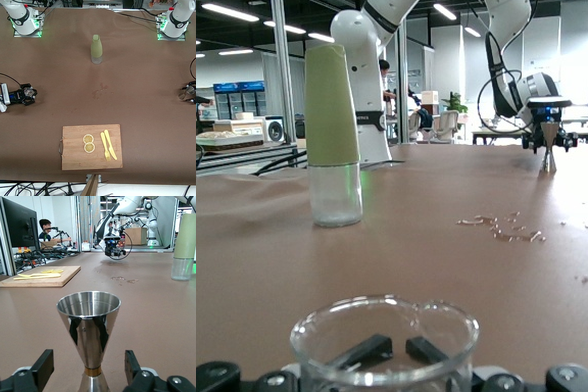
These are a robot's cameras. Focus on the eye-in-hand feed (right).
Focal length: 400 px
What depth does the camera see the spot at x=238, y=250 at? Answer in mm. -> Looks like 469 millimeters.
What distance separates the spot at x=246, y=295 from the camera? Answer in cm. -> 35.3 centimeters.
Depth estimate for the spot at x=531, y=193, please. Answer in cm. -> Estimated at 69.9 centimeters.
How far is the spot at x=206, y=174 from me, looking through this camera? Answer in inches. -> The camera is 64.4 inches from the spot at x=206, y=174.
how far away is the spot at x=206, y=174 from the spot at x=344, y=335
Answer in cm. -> About 166.6 centimeters apart.
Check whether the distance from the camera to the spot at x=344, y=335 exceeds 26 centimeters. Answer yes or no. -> No.
